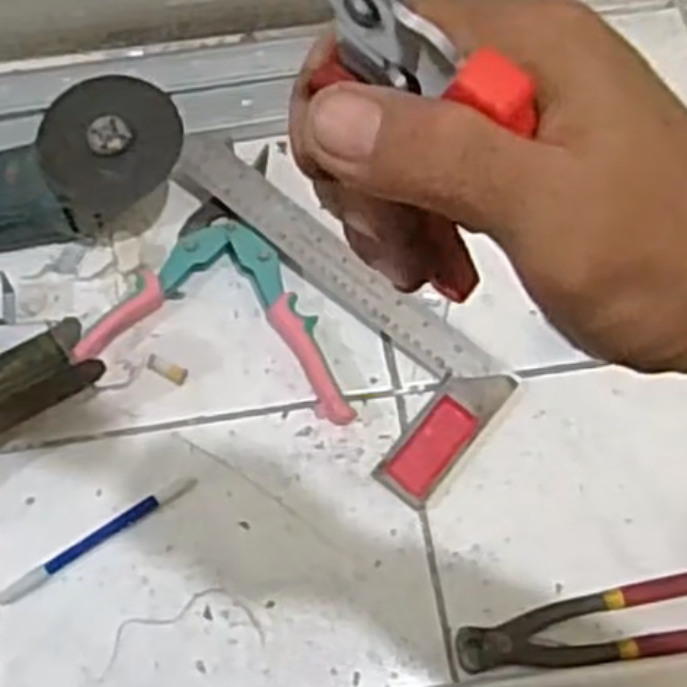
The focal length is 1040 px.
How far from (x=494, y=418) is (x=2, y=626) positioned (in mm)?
370

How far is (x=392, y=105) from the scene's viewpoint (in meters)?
0.220

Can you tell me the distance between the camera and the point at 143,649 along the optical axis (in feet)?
2.250

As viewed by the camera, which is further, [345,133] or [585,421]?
[585,421]

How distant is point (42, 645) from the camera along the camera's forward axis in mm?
681

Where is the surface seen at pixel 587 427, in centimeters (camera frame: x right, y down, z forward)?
(17.2, 5.9, 74.6)

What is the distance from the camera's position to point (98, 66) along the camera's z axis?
82.2 cm

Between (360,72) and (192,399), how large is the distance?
1.730ft

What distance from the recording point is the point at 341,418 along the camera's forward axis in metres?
0.743

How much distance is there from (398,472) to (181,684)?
0.207 metres

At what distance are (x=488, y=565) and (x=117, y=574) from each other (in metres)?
0.256

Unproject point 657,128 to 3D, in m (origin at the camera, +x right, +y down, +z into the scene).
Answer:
(0.067, -0.046, 0.227)

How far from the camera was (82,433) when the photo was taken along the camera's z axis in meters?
0.735

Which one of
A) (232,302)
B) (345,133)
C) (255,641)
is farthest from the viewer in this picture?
(232,302)

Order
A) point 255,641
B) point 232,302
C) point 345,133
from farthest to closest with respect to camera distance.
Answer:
1. point 232,302
2. point 255,641
3. point 345,133

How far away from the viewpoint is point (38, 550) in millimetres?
702

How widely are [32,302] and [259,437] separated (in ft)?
0.657

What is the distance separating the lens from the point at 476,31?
24.3cm

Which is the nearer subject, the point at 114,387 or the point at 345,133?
the point at 345,133

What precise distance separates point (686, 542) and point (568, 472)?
9.3cm

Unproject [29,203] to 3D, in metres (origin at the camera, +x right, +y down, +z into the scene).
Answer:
(-0.225, -0.101, 0.741)

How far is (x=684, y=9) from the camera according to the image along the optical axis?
91.1 cm
